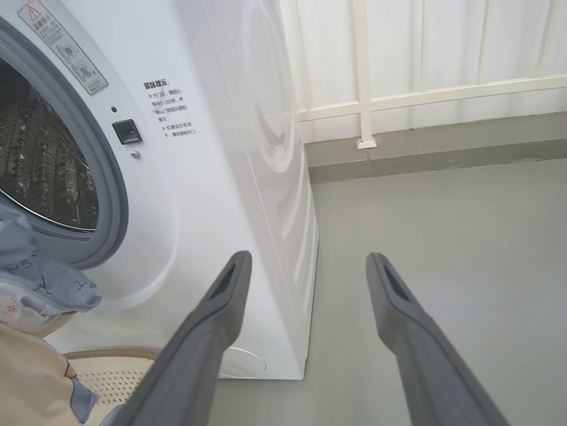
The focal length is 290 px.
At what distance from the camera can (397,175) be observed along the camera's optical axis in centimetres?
96.9

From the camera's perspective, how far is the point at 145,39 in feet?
0.705

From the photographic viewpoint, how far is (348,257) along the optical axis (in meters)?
0.707

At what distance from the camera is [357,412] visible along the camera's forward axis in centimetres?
42.9

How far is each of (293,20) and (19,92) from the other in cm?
70.0

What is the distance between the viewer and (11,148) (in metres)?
0.560

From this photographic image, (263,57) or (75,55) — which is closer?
(75,55)

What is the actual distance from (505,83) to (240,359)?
1074 millimetres

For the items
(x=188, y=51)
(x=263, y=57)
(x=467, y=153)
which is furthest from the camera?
(x=467, y=153)

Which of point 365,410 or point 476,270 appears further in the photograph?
point 476,270

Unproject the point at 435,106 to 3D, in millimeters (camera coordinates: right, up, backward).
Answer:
(550, 383, -995)

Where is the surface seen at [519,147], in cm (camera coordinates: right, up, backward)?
(74.2, 20.7, -84.3)

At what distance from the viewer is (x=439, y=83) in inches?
35.42

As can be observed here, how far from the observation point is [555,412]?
0.356m

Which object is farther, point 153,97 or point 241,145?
point 241,145

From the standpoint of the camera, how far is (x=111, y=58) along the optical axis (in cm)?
22.6

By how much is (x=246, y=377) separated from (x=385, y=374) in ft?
0.760

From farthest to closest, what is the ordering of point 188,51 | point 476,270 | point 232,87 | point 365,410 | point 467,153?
point 467,153 → point 476,270 → point 365,410 → point 232,87 → point 188,51

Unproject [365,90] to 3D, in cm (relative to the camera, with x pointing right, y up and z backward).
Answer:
(26.9, 39.2, -90.8)

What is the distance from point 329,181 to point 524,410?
0.784m

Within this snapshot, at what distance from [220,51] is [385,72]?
820 millimetres

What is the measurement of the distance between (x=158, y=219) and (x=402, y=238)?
58.7 cm

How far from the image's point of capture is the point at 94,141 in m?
0.292
